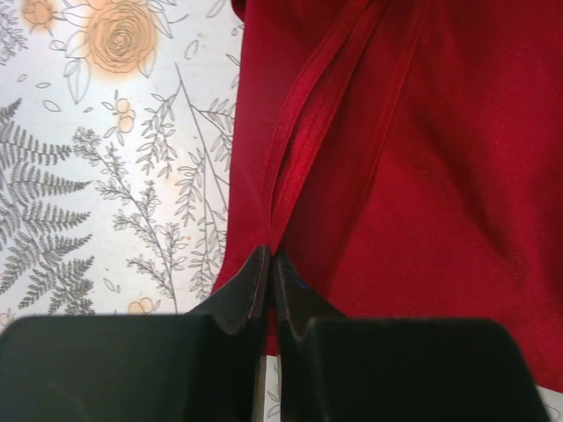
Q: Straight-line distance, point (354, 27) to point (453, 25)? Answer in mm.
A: 47 mm
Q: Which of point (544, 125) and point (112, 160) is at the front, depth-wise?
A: point (544, 125)
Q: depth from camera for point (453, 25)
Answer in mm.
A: 155 mm
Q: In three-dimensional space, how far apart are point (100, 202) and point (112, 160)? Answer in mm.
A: 25 mm
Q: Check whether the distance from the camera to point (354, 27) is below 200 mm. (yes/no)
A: yes
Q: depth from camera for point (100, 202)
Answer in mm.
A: 196 mm
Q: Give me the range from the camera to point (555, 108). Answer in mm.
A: 142 mm
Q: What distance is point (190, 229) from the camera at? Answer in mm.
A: 187 mm
